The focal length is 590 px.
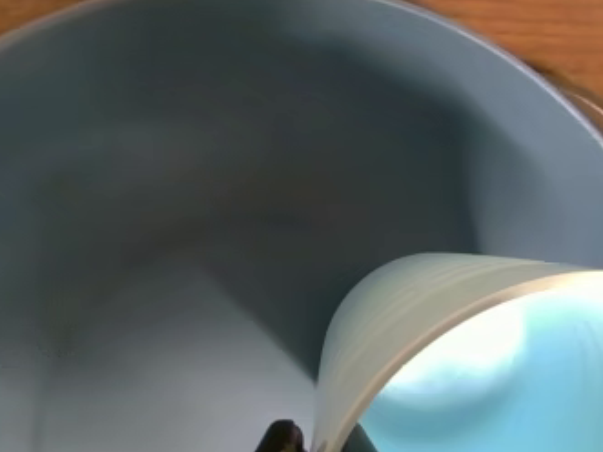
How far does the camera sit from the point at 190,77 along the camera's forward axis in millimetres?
137

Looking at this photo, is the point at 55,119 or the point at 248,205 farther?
the point at 248,205

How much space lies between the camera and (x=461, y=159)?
15.7 cm

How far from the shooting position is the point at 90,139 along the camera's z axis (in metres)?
0.134

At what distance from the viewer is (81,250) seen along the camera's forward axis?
0.145m

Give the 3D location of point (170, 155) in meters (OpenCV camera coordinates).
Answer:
(-0.033, -0.017, 0.149)

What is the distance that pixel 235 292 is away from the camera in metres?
0.160

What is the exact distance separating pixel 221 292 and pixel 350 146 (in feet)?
0.171

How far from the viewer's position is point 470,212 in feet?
0.544

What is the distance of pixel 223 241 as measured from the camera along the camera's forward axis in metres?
0.160

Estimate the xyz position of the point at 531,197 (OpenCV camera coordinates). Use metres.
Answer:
(0.060, -0.007, 0.155)

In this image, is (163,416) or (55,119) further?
(163,416)

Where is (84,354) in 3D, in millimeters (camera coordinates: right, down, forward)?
(-54, 32, 147)

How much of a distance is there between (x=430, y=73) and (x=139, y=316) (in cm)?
9.4

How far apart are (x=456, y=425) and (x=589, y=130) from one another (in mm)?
85

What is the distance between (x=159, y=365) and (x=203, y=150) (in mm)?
56

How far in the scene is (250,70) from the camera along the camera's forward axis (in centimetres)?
14.0

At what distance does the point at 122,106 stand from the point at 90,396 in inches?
2.79

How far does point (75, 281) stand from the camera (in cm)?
14.5

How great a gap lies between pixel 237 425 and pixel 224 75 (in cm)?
8.9
